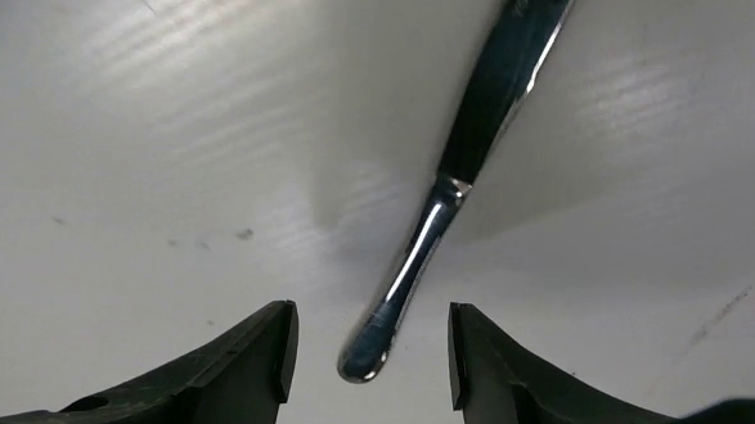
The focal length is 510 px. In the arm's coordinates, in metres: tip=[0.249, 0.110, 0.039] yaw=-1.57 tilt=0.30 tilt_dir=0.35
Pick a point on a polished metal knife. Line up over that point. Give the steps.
Polished metal knife: at (482, 113)
Spot straight below the gripper: (381, 265)
Error right in the image ~ 0.028 m
Error up in the image ~ 0.054 m
Image right, in the arm's axes = (cos(yaw), sin(yaw)) = (cos(-1.57), sin(-1.57)) = (0.001, -1.000)
Image up, in the arm's axes = (-sin(yaw), cos(yaw)) = (1.000, 0.001)
Move = error right * image right + error up * image up = 0.028 * (0.001, -1.000) + 0.054 * (1.000, 0.001) = (0.054, -0.028) m
Target = tip + move = (0.249, 0.110) + (0.054, -0.028) = (0.303, 0.082) m
Distance to move = sqrt(0.054**2 + (-0.028)**2) = 0.061 m
Lined up before moving (within 0.02 m)? 0.061 >= 0.02, so no
